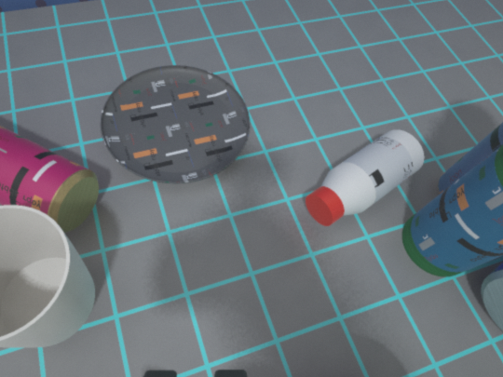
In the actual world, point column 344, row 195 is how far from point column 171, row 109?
181mm

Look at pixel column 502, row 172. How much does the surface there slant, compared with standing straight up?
0 deg

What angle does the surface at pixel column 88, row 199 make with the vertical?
0 deg

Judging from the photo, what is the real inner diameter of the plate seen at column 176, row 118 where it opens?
134mm

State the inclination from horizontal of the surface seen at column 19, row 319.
0 deg

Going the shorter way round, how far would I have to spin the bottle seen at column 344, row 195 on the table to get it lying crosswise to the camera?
38 deg

